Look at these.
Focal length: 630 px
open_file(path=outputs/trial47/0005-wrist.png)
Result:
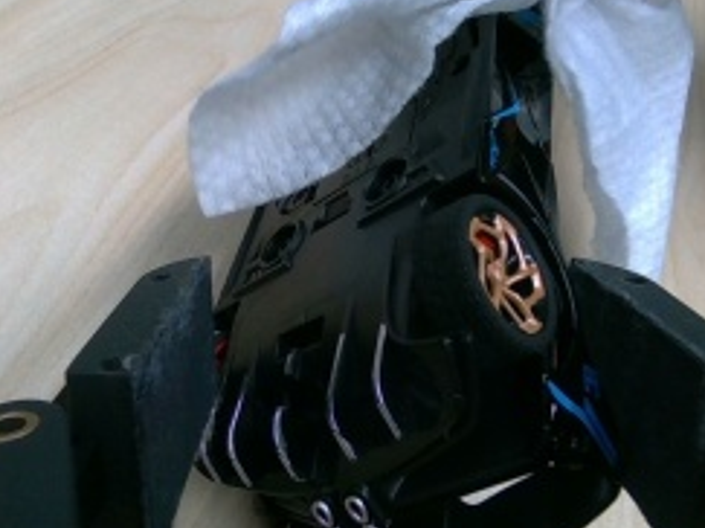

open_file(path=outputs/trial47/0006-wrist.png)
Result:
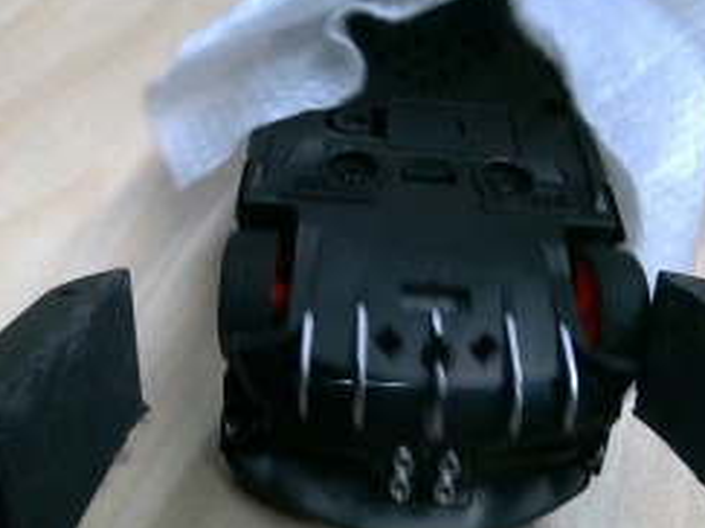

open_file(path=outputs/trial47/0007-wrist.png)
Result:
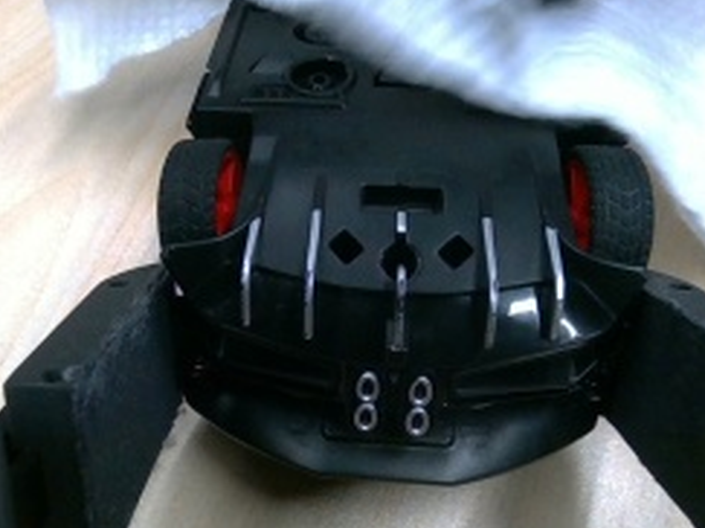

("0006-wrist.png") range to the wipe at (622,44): 132 mm
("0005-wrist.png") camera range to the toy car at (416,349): 74 mm
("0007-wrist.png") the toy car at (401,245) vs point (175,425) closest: The toy car at (401,245)
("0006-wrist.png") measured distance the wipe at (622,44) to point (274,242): 90 mm
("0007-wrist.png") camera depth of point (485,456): 80 mm
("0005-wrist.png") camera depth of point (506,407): 75 mm
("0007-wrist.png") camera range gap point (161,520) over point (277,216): 24 mm
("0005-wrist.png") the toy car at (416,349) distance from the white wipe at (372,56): 48 mm
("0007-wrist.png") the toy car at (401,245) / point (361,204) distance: 8 mm
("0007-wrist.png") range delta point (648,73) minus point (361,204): 29 mm
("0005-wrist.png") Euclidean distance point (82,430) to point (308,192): 67 mm
